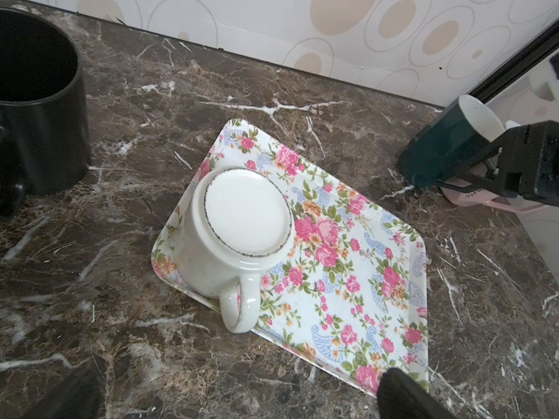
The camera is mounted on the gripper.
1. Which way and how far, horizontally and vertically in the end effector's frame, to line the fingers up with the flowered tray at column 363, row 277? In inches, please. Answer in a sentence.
The sideways and vertical offset from the gripper's axis to the flowered tray at column 363, row 277 is 5.8 inches to the right and 4.4 inches down.
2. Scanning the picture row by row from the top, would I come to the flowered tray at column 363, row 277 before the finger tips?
Yes.
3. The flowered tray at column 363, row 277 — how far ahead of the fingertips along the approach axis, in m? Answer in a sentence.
Projected onto the approach axis, the distance from the fingertips to the flowered tray at column 363, row 277 comes to 0.205 metres.
